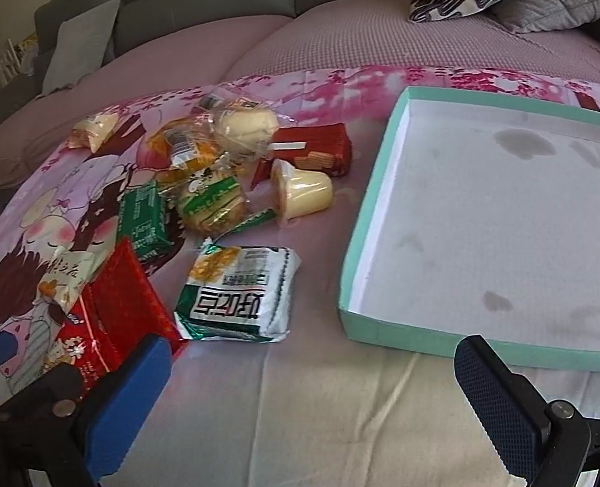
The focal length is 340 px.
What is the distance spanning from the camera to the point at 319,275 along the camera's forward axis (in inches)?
8.01

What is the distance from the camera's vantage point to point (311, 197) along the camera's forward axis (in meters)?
0.22

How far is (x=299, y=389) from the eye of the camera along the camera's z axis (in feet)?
0.52

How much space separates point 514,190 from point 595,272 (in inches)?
3.31

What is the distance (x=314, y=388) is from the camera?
0.16 metres

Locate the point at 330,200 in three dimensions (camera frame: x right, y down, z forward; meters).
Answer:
(0.021, -0.029, 0.233)

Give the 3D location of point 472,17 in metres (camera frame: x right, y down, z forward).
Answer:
(0.288, -0.381, 0.427)

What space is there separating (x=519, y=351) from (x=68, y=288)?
0.30 metres

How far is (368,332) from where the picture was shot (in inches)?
6.06

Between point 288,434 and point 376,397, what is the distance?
0.04 m

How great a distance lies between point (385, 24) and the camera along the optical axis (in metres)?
0.47

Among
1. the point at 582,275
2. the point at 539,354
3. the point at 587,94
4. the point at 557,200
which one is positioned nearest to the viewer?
the point at 539,354

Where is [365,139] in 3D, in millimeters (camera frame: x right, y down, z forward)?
(56, -90, 282)

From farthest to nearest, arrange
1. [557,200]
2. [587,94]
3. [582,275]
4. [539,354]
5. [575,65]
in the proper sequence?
[575,65], [587,94], [557,200], [582,275], [539,354]

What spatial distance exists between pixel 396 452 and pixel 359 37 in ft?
1.74

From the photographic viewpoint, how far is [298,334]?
0.591 ft

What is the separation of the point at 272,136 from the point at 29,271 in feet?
0.93

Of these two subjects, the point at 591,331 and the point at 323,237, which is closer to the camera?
the point at 591,331

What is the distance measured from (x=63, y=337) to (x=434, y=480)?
0.675 feet

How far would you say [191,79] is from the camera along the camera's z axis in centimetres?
57.1

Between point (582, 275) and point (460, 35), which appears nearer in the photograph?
point (582, 275)

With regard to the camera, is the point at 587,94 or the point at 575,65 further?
the point at 575,65

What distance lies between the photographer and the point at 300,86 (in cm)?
37.8
